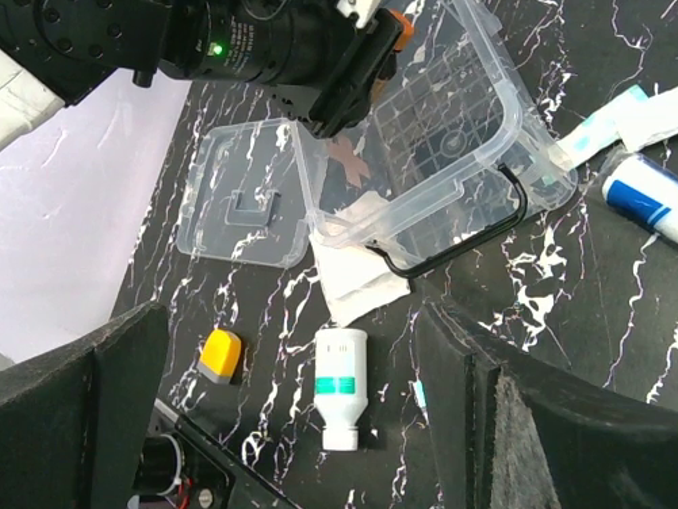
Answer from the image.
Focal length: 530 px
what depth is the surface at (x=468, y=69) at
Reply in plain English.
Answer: In this image, the depth of the surface at (x=468, y=69) is roughly 0.484 m.
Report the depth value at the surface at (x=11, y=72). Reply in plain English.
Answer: Looking through the camera, the surface at (x=11, y=72) is about 0.246 m away.
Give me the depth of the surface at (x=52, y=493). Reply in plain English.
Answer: The camera's distance to the surface at (x=52, y=493) comes out to 0.080 m.
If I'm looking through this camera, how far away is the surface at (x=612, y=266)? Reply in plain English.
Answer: The camera's distance to the surface at (x=612, y=266) comes out to 0.369 m.
